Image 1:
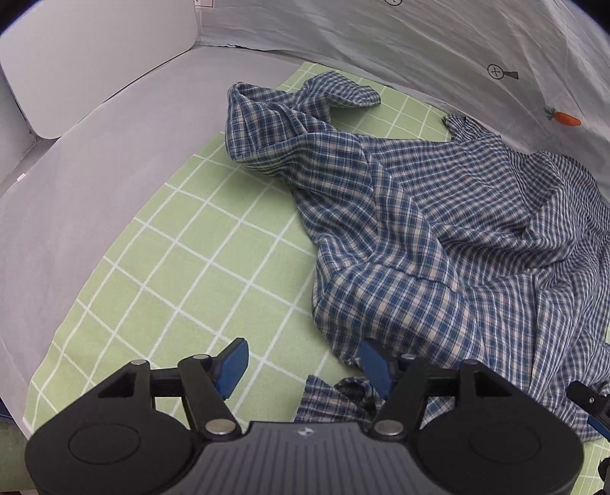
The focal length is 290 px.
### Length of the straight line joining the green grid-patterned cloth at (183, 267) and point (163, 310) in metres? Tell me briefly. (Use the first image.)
That's roughly 0.037 metres.

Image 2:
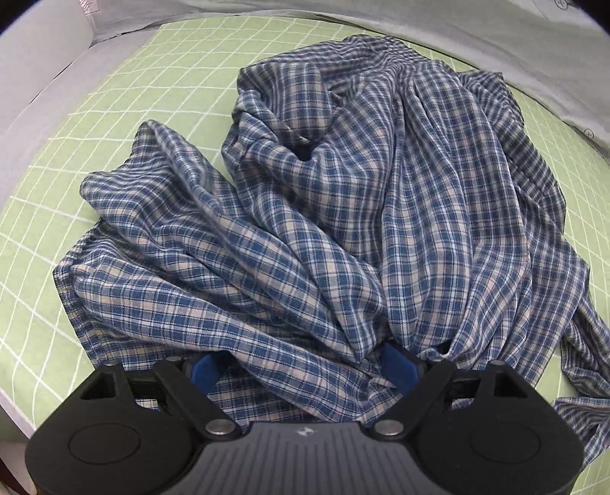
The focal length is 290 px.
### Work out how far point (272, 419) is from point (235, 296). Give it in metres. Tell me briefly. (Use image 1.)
Looks like 0.090 metres.

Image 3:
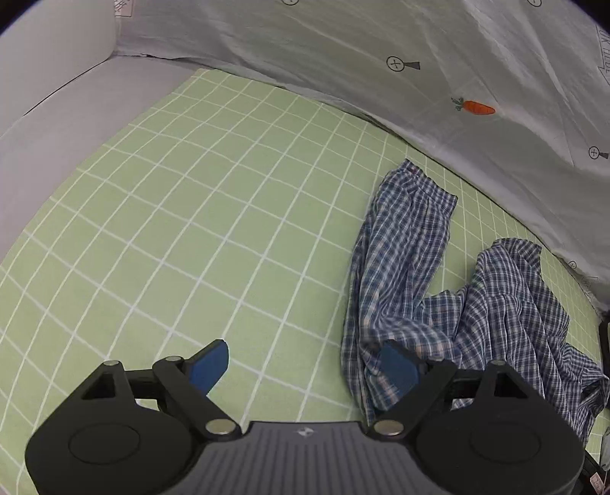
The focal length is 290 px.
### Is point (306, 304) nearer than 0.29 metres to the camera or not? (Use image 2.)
yes

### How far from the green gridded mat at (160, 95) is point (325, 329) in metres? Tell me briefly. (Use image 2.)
They're about 0.295 metres apart.

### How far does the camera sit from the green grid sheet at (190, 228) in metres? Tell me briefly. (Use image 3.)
Roughly 0.238 metres.

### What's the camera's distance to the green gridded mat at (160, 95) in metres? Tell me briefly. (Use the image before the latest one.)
It's 0.237 metres away.

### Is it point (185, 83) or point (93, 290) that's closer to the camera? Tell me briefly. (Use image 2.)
Point (93, 290) is closer to the camera.

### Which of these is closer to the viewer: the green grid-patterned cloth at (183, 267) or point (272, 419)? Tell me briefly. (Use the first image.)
I'd say point (272, 419).

